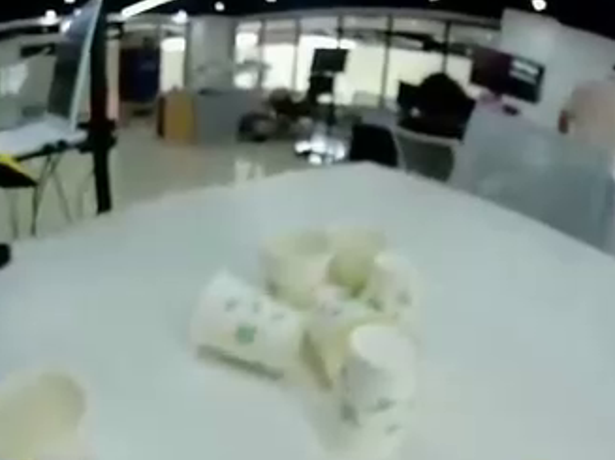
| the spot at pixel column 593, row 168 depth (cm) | 89.1 |
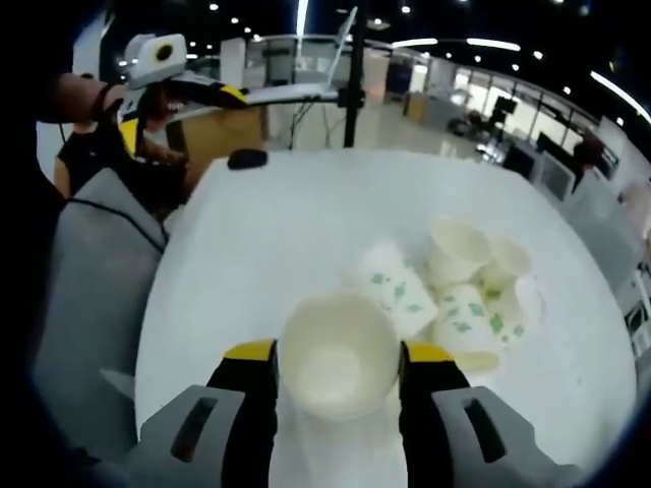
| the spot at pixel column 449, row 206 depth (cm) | 38.9 |
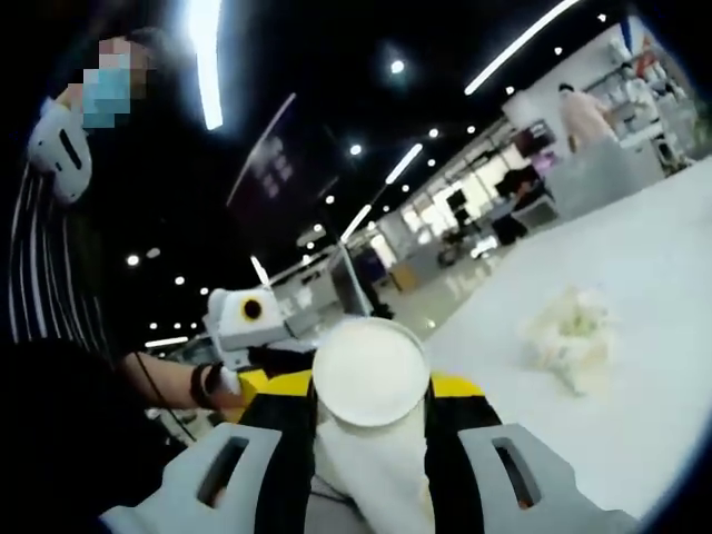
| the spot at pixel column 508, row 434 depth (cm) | 5.5 |
